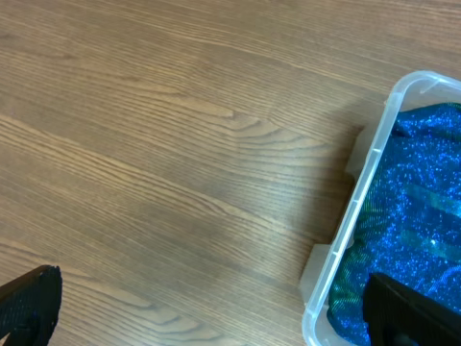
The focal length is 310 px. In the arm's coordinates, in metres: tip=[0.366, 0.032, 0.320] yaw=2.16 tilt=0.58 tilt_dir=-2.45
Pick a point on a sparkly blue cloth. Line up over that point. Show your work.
Sparkly blue cloth: at (436, 226)
Where the gripper would land: (226, 229)
Error right in the picture ≈ 0.194 m
Error up in the picture ≈ 0.011 m
Picture right, in the arm's axes = (cos(yaw), sin(yaw)) = (cos(2.16), sin(2.16)) = (-0.556, 0.831)
Picture up, in the arm's axes = (-sin(yaw), cos(yaw)) = (-0.831, -0.556)
Move = error right × picture right + error up × picture up = 0.194 × (-0.556, 0.831) + 0.011 × (-0.831, -0.556) = (-0.117, 0.155) m
New position = tip + move = (0.366, 0.032) + (-0.117, 0.155) = (0.249, 0.187) m
Distance to move = √((-0.117)² + 0.155²) = 0.194 m
Lined up before moving (within 0.02 m)? 0.194 ≥ 0.02, so no
